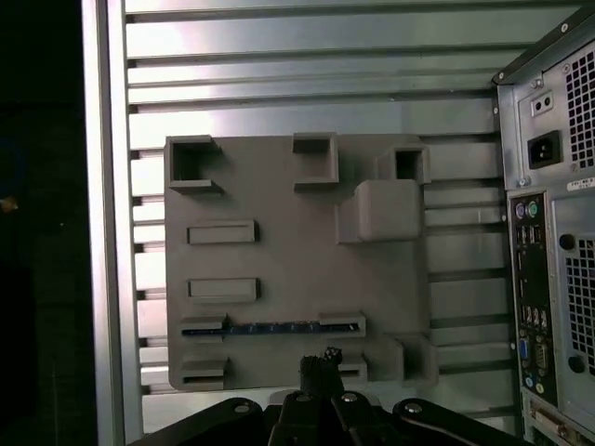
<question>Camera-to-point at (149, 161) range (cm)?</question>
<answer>About 31cm.</answer>
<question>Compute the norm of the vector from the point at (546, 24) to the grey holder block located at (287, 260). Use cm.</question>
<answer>About 31cm.</answer>
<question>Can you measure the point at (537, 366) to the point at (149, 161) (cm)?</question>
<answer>About 35cm.</answer>
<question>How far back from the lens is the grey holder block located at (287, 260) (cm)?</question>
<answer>About 31cm.</answer>
